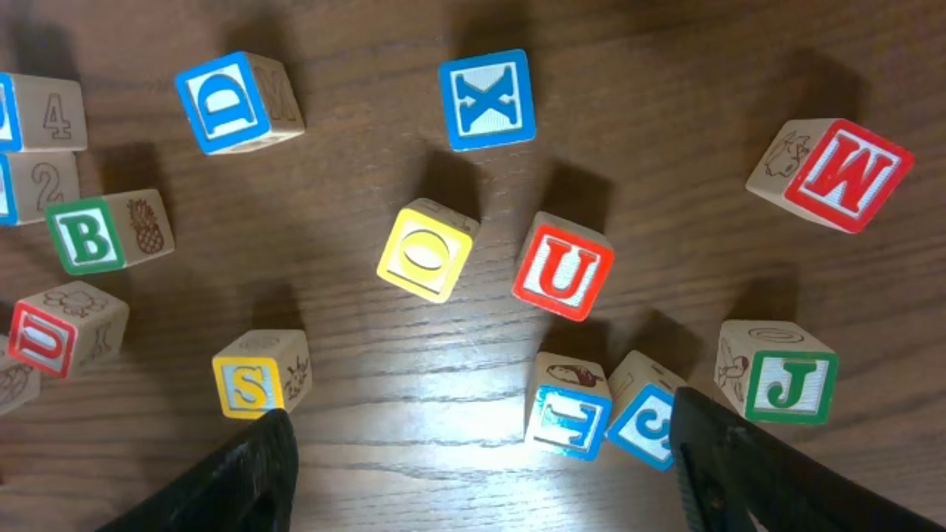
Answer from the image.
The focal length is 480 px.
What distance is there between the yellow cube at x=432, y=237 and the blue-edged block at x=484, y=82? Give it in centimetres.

5.7

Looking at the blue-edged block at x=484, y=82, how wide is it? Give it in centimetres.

3.0

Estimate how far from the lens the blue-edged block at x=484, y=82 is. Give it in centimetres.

16.2

